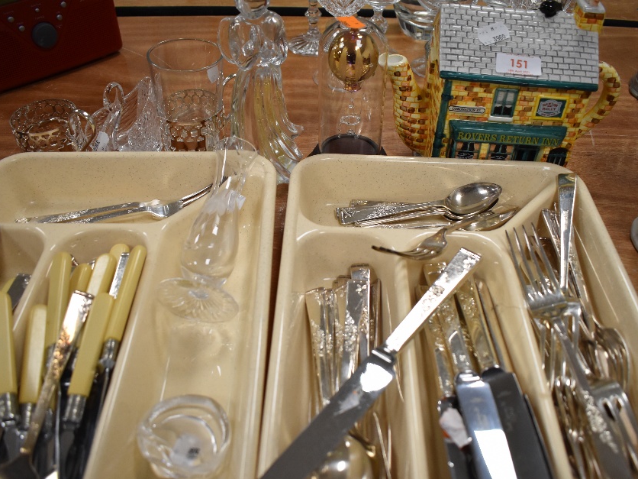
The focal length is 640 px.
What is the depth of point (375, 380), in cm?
38.4
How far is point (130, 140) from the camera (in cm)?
58.8
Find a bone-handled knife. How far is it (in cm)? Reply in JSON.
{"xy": [111, 346], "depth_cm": 41.1}
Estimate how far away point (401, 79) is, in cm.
53.1
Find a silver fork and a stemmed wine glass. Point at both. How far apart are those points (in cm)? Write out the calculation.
Silver fork: pixel (120, 210), depth ≈ 51.4 cm
Stemmed wine glass: pixel (212, 241), depth ≈ 46.7 cm
Offset across the image ≈ 8.7 cm
Depth offset = 51.4 - 46.7 = 4.7 cm
Straight-line distance = √(offset across the image² + depth offset²) = √(8.7² + 4.7²) = 9.9 cm
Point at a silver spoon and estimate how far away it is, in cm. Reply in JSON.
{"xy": [449, 204], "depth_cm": 51.9}
